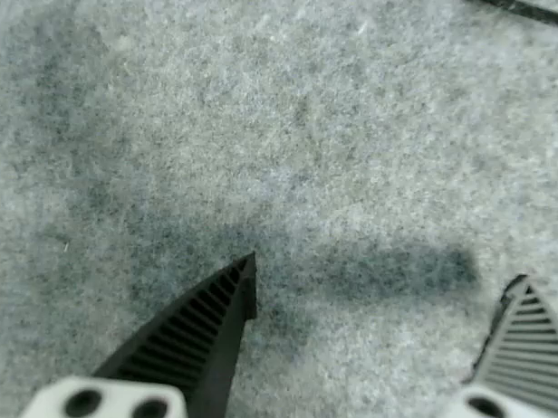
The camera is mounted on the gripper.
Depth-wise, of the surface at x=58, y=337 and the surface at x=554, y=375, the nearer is the surface at x=554, y=375.
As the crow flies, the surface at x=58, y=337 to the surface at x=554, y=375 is 144 mm.
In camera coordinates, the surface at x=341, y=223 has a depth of 129 mm.
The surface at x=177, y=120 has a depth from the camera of 137 mm.
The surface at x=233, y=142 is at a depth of 134 mm.
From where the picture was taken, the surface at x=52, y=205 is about 142 mm away.
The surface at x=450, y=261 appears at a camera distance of 124 mm.
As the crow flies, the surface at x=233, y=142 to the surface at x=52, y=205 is 68 mm.
